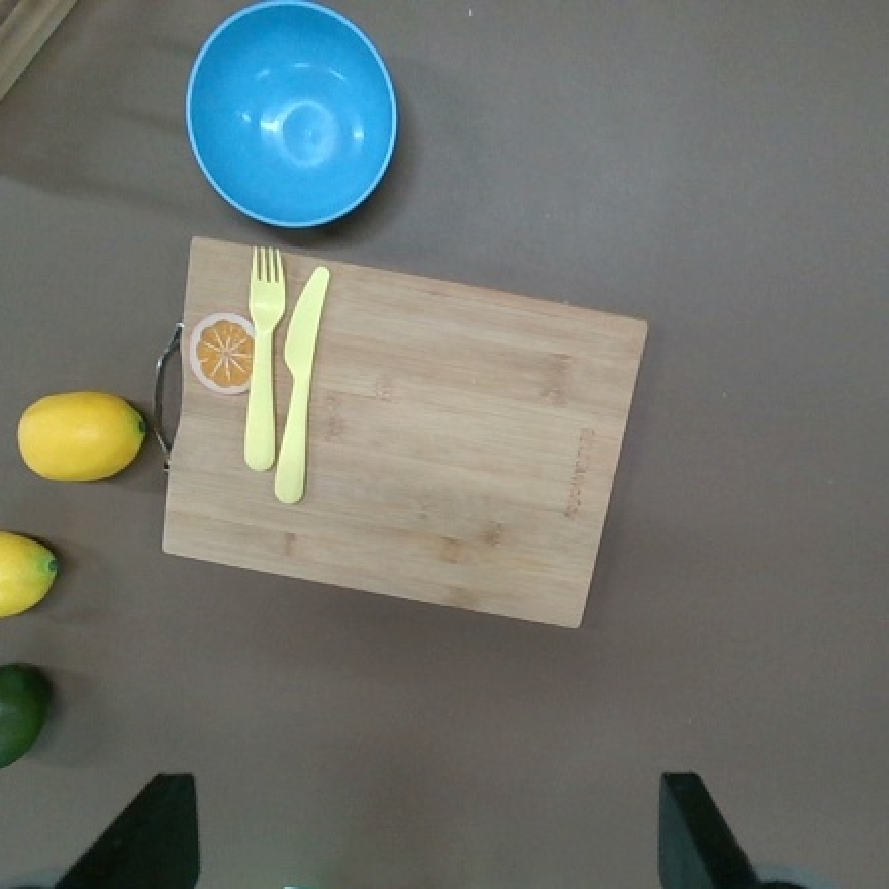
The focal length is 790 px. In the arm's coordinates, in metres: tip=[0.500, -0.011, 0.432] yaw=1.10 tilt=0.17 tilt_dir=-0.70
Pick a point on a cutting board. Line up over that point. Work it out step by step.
Cutting board: at (469, 405)
Going straight down, the gripper lands at: (486, 432)
Error right in the picture ≈ -0.013 m
Error up in the picture ≈ 0.020 m
Picture right, in the arm's axes = (cos(yaw), sin(yaw)) = (cos(1.10), sin(1.10)) = (0.454, 0.891)
Picture up, in the arm's axes = (-sin(yaw), cos(yaw)) = (-0.891, 0.454)
Move = error right × picture right + error up × picture up = -0.013 × (0.454, 0.891) + 0.020 × (-0.891, 0.454) = (-0.024, -0.003) m
New position = tip + move = (0.500, -0.011) + (-0.024, -0.003) = (0.476, -0.014) m
Length of the move = √((-0.024)² + (-0.003)²) = 0.024 m
Lined up before moving (within 0.02 m)? 0.024 ≥ 0.02, so no
